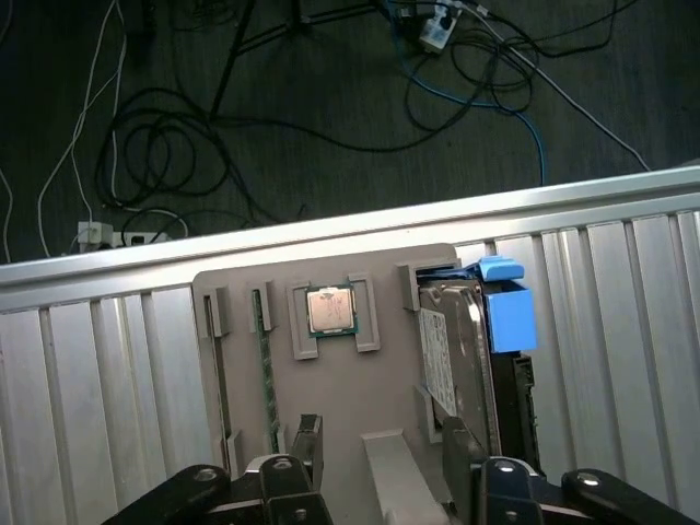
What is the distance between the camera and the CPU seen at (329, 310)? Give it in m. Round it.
Approx. 0.32 metres.
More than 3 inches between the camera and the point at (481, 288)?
Yes.
